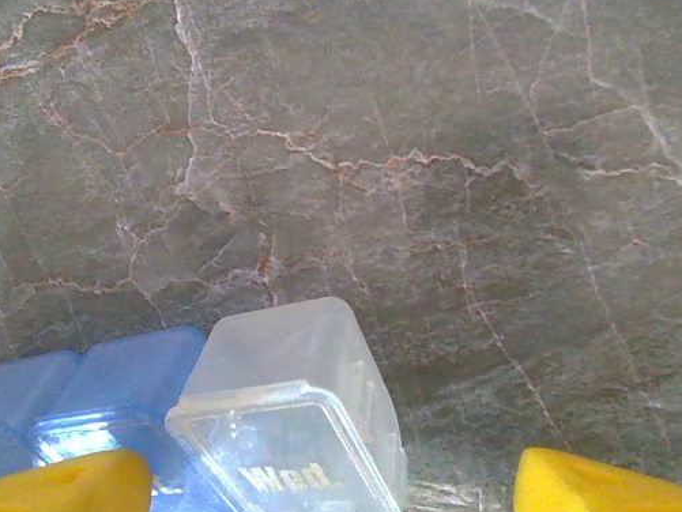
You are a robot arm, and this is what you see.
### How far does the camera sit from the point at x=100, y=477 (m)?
0.076 metres

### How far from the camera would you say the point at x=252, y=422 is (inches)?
3.3 inches

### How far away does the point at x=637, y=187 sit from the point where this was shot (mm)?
87 millimetres

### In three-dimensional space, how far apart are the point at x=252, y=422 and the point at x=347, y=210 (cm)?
4.2 centimetres

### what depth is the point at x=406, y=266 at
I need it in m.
0.099 metres

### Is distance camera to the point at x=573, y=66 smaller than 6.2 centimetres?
no

